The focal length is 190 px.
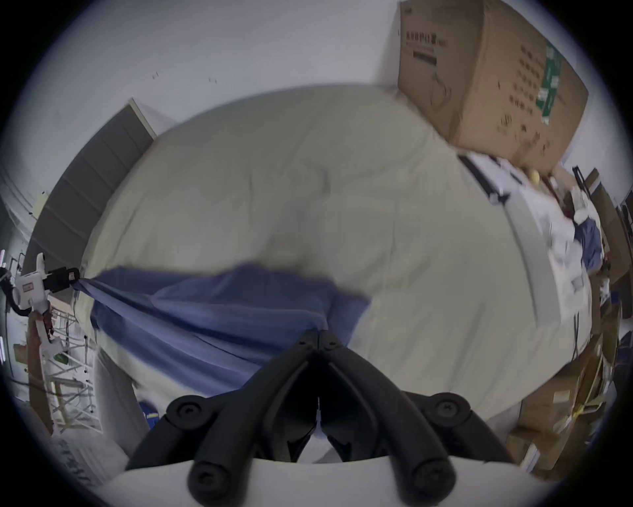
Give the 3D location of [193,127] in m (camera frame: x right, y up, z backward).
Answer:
(-0.581, 0.598, -0.627)

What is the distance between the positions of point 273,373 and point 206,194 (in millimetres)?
411

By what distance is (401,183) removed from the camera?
0.308 m

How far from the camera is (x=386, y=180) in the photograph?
0.313 meters

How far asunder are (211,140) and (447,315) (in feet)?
2.483

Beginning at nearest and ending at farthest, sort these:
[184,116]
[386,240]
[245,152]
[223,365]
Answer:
[223,365]
[386,240]
[245,152]
[184,116]

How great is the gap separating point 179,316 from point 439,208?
0.474 meters

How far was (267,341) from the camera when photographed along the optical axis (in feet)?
0.635

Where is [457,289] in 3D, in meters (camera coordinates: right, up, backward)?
(0.201, -0.051, -0.216)

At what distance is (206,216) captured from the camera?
1.070 feet

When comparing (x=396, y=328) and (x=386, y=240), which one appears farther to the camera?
(x=386, y=240)

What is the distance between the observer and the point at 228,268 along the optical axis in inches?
10.59

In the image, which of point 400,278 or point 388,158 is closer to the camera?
point 400,278

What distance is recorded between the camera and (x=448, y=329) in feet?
0.641

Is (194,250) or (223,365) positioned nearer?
(223,365)

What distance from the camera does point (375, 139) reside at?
379 millimetres

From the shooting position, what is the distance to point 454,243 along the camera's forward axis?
0.246 m

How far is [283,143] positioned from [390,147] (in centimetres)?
25.6

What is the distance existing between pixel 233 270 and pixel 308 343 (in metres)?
0.216

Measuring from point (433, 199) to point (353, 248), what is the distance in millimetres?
183

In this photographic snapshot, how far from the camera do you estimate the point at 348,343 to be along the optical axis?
20.6 centimetres

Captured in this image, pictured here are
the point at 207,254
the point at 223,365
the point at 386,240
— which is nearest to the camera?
the point at 223,365

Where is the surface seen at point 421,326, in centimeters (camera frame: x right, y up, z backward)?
(13.5, -9.2, -20.4)
